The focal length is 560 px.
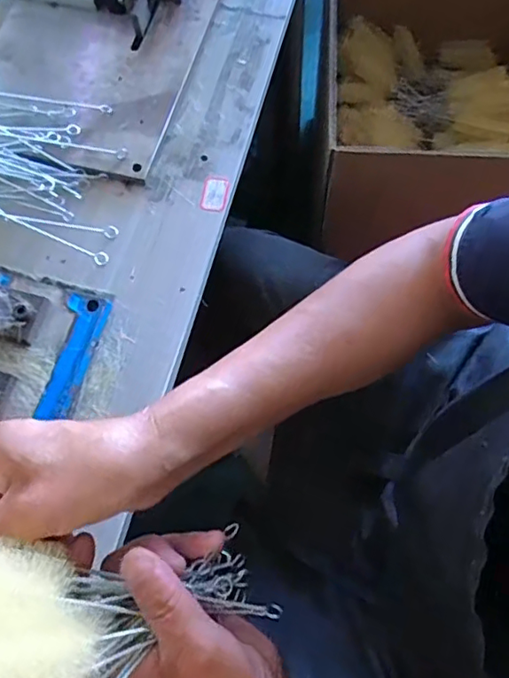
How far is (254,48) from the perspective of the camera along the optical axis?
60.1 centimetres

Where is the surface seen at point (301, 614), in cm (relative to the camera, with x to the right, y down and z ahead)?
(4.5, 25.9, 55.1)

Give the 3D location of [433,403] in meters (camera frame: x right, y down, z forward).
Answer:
(0.173, 0.062, 0.547)

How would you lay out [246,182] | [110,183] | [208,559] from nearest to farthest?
1. [208,559]
2. [110,183]
3. [246,182]

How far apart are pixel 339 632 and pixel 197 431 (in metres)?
0.309

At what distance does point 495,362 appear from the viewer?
514 mm

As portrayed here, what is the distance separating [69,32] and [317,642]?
2.257 feet

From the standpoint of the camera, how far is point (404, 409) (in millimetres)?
557

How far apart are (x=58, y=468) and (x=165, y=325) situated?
0.219 meters

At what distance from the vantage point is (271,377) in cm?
34.0

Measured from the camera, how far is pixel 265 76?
580mm

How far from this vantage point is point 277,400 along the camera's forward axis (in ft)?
1.137

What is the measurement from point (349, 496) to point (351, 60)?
33.11 inches

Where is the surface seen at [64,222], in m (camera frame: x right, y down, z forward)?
(-0.179, -0.110, 0.529)

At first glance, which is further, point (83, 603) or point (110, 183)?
point (110, 183)

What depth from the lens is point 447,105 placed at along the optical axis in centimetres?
103.5

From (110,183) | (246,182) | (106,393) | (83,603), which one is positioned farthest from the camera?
(246,182)

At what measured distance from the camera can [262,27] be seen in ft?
1.993

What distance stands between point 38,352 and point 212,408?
0.657 feet

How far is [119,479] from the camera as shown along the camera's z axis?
305mm

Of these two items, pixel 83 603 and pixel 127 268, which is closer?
pixel 83 603

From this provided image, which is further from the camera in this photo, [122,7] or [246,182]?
[246,182]

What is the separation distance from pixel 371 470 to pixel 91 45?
54.8 centimetres
